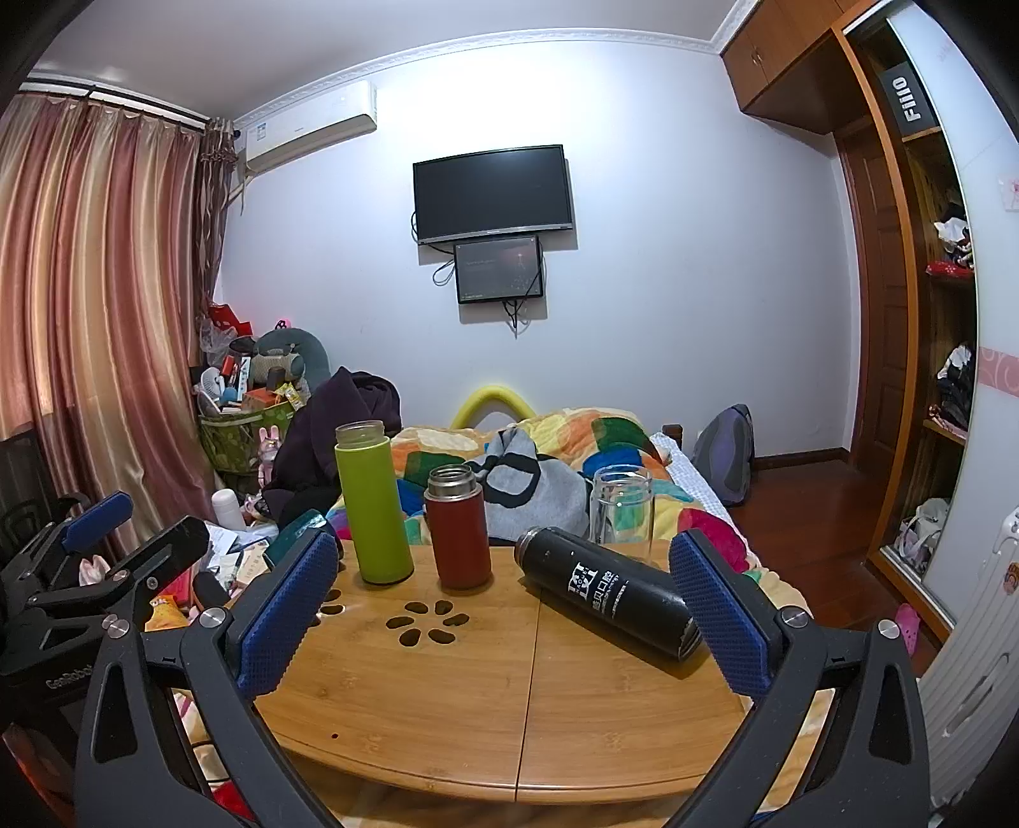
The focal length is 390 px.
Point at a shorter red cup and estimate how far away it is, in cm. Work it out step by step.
Position in the image: (458, 528)
Endpoints: (428, 533), (487, 526)
Apparent span = √((487 - 428)² + (533 - 526)²) = 59 px
Physical span ≈ 6.1 cm
Distance = focal length · physical span / apparent span = 390 · 6.1 / 59 = 40.3 cm
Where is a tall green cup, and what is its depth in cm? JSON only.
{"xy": [372, 504], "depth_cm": 39.6}
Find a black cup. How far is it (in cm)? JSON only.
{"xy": [608, 592], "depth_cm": 29.6}
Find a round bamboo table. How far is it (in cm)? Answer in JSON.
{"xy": [509, 700], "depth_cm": 24.2}
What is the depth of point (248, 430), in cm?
162.2
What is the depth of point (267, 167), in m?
1.72
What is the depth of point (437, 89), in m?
1.53
